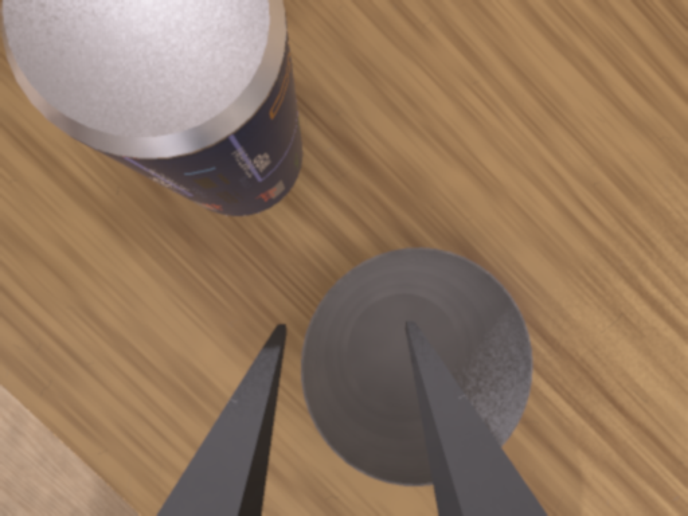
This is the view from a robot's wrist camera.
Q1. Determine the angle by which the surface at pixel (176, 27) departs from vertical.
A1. 90 degrees

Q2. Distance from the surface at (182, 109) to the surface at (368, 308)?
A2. 13.8 cm

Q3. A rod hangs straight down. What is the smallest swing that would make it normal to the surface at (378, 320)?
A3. 0 degrees

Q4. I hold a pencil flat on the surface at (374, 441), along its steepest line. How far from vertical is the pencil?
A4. 41 degrees

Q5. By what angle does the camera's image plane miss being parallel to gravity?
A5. 85 degrees

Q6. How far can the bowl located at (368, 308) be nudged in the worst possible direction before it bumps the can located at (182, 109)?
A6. 5.4 cm

